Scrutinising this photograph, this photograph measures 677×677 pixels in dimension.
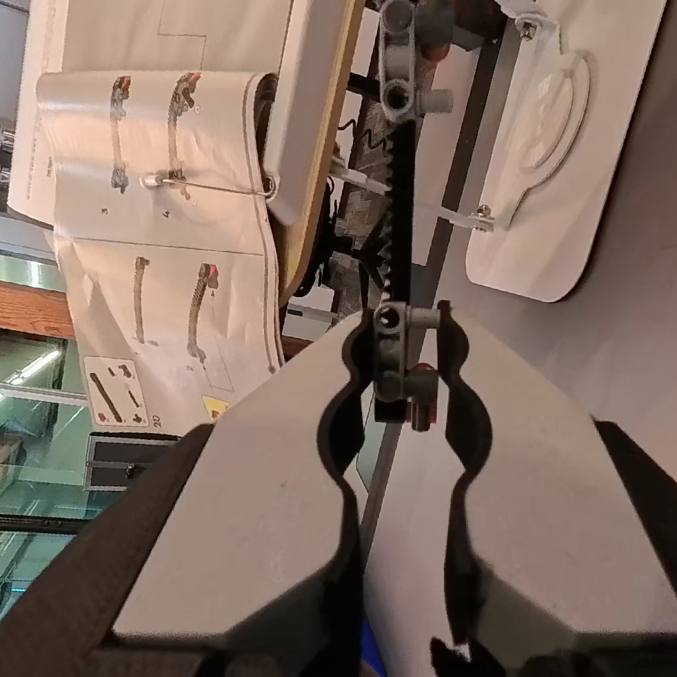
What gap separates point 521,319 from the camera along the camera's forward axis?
0.362 metres

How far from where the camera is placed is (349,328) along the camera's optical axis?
0.122 m

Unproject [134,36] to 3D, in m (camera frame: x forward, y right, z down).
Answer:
(0.362, -0.116, -0.177)

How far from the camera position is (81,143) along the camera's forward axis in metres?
0.379

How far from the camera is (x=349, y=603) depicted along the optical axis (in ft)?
0.241

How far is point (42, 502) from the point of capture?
189.45 inches

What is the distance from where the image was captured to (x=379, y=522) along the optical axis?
553mm

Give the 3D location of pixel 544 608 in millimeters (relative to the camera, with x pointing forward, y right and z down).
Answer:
(61, 25, 32)

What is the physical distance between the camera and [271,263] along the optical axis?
12.12 inches

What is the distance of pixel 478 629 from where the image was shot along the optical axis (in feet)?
0.223

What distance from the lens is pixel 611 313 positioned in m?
0.275

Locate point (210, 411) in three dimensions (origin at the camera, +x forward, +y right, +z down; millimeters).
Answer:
(386, -82, 51)
